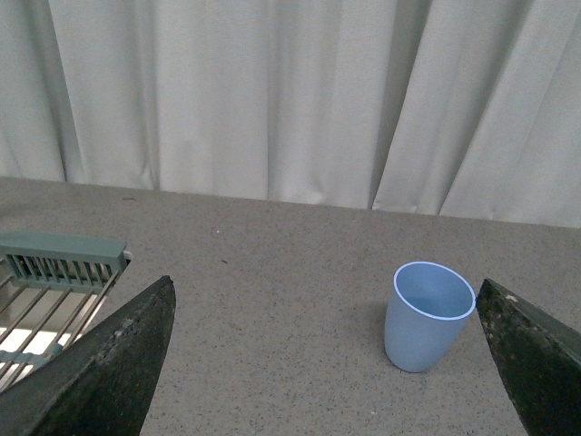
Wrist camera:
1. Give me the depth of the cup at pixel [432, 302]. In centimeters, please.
About 40.3 centimeters from the camera.
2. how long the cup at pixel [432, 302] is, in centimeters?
It's about 11.9 centimeters long.
